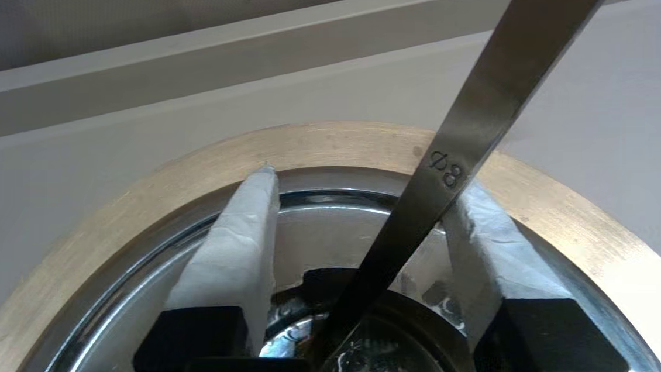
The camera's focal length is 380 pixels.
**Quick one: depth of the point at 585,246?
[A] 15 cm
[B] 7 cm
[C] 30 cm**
[A] 15 cm

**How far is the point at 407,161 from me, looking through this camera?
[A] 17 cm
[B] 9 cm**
[A] 17 cm

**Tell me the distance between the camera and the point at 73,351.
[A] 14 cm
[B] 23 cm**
[A] 14 cm

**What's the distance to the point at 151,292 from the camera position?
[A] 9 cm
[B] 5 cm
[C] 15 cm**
[C] 15 cm

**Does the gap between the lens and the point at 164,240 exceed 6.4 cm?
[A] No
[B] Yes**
[B] Yes

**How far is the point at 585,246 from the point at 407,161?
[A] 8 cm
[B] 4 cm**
[A] 8 cm

